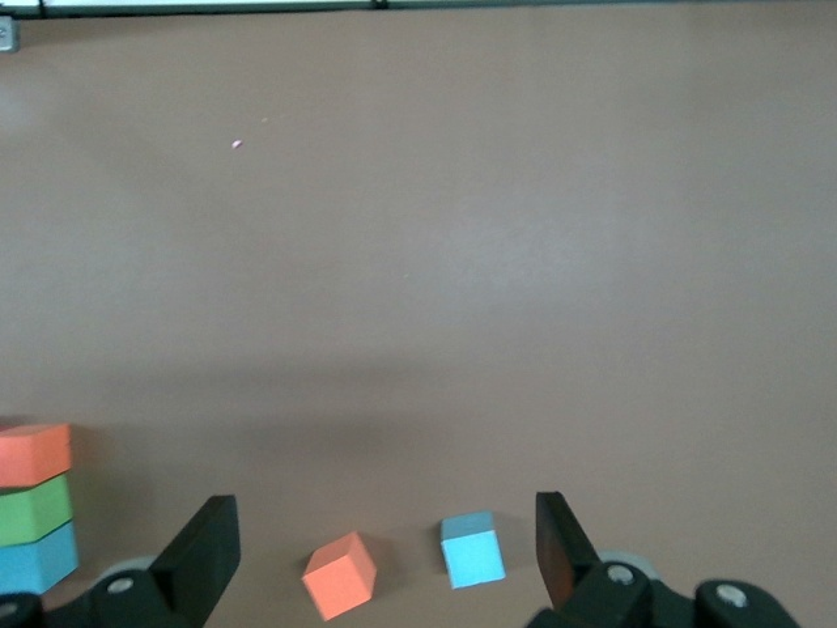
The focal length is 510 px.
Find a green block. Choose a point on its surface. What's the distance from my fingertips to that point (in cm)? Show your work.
Where the fingertips would meet: pixel (388, 500), depth: about 16.4 cm
Green block: pixel (33, 510), depth: about 59.3 cm
Ahead = object depth - fingertip depth = 59.3 - 16.4 = 42.9 cm
Right of the fingertips: about -44.8 cm
Down from the fingertips: about 17.1 cm
Total distance = sqrt(ahead^2 + right^2 + down^2) = sqrt(42.9^2 + (-44.8)^2 + 17.1^2) = 64.3 cm
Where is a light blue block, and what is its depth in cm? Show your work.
Location: (468, 535)
Edge pixels: (445, 555), (497, 543)
Span in pixels = sqrt((497 - 445)^2 + (555 - 543)^2) = 53 px
Real span: about 6.2 cm
Depth = focal length * real span / span in pixels = 510 * 6.2 / 53 = 59.7 cm
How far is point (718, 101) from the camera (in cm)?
60.8
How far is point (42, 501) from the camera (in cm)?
60.8
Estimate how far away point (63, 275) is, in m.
0.639
